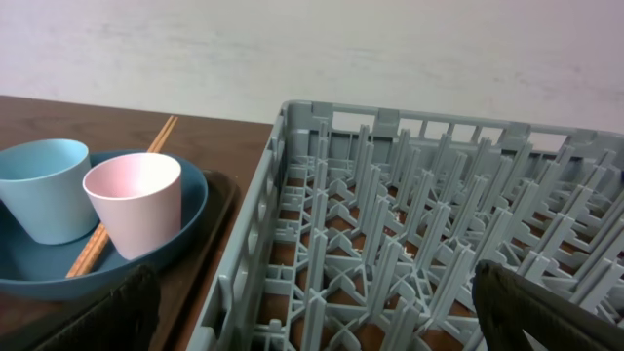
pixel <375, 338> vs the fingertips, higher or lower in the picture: lower
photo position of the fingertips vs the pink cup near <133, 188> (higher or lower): lower
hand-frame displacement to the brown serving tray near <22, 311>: left: 22.9 centimeters, down: 13.3 centimeters and forward: 10.9 centimeters
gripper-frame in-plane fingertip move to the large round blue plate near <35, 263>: left: 25.1 centimeters and down: 12.2 centimeters
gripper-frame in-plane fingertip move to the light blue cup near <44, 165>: left: 25.8 centimeters and down: 4.7 centimeters
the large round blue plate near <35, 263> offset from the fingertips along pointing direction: 15.3 centimeters
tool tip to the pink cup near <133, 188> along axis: 19.8 centimeters
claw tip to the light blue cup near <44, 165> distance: 33.3 centimeters
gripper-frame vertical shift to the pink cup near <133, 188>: down: 6.8 centimeters
